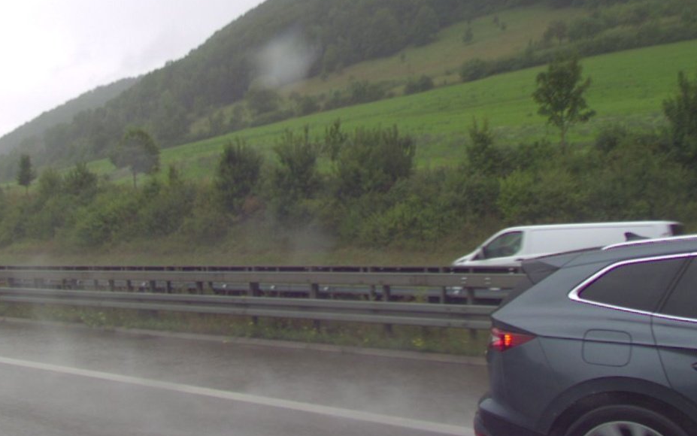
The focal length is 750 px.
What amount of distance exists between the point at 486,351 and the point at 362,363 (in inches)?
279

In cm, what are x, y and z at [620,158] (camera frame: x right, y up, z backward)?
(1190, 256, -3580)

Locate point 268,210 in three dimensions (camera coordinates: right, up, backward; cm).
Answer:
(-485, 46, -4504)

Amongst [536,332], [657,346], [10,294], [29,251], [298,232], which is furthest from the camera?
[29,251]

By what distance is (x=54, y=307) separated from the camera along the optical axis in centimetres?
1639

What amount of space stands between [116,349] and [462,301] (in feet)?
37.5

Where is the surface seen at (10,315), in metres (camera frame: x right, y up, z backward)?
(-8.02, -2.25, -16.83)

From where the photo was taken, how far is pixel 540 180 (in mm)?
35388

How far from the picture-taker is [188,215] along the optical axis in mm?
48360

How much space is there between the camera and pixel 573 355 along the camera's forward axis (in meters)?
4.14

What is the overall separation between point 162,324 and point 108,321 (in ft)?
4.41

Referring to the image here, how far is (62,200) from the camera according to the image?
198ft

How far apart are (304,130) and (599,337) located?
40791 mm

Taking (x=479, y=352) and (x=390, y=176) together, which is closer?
(x=479, y=352)

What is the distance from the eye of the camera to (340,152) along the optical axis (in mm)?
50247

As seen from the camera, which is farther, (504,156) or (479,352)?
(504,156)

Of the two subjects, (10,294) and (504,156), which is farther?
(504,156)

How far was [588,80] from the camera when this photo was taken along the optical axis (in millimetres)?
41372

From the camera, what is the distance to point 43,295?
15907 mm

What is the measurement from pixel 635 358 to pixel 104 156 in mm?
63435

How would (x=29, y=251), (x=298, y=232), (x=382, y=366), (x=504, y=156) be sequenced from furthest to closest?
(x=29, y=251) > (x=298, y=232) > (x=504, y=156) > (x=382, y=366)

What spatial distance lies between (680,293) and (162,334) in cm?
1117

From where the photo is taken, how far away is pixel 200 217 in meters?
47.9
